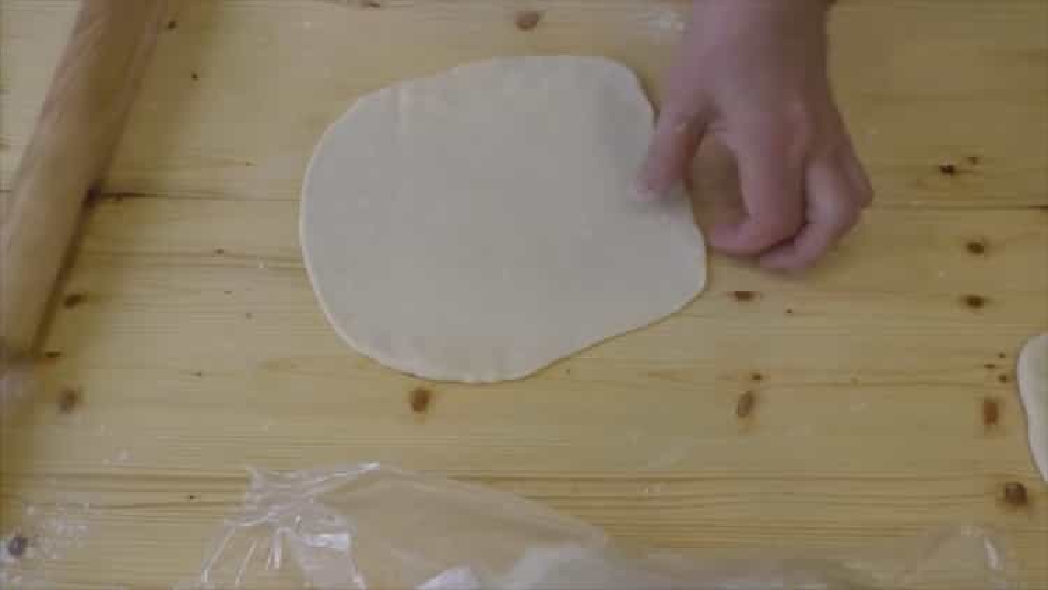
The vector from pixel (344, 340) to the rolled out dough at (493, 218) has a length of 10.5 centimeters.
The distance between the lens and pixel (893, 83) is 92.9 centimeters.
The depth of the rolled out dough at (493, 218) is 87.4 centimeters.
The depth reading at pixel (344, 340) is 85.1 centimeters.
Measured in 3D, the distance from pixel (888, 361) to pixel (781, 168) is 12.2 centimeters.
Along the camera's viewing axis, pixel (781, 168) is 81.6 centimeters out.
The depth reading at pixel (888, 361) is 85.1 centimeters.
